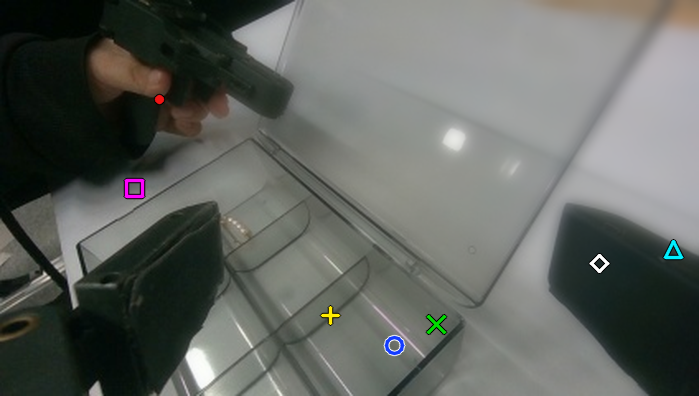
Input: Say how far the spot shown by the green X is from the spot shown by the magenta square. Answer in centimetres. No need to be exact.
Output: 27 cm.
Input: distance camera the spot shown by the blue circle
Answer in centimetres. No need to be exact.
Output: 18 cm.
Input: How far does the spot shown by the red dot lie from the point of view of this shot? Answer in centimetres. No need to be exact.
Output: 26 cm.
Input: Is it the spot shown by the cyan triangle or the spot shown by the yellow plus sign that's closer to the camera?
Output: The spot shown by the cyan triangle.
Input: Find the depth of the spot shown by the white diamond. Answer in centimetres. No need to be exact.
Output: 7 cm.
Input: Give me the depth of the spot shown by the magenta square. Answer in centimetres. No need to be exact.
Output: 31 cm.
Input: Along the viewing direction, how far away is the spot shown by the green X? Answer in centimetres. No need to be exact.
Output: 18 cm.
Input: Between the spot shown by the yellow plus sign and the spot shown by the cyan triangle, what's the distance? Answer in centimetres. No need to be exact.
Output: 16 cm.
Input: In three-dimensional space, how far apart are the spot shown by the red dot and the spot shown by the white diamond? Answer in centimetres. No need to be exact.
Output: 28 cm.
